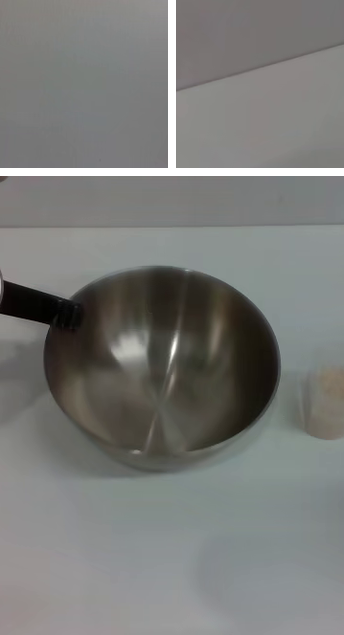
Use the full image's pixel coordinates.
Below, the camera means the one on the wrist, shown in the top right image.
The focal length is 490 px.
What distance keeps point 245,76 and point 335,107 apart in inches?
2.92

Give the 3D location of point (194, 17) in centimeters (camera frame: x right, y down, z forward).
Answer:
(-4.1, -4.2, 32.1)

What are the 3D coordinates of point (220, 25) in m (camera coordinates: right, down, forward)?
(-0.026, -0.039, 0.335)

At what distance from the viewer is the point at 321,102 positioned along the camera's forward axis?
1.205 ft

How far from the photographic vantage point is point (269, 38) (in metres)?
0.364

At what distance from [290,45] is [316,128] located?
0.071m

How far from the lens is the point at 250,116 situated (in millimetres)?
357

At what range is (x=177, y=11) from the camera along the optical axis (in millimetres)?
312

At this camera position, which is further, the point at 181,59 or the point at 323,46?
the point at 323,46

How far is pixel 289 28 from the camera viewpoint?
36.5 cm

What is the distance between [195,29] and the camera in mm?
328

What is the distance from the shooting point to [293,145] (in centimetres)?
34.0

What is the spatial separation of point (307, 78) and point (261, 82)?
0.121ft

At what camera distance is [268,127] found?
1.149 ft

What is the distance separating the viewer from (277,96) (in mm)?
370

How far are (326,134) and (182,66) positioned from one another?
4.43 inches

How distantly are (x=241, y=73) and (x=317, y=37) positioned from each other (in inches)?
2.62

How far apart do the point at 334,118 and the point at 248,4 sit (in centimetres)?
10.3

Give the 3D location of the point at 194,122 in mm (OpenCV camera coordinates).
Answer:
(-46, 28, 351)
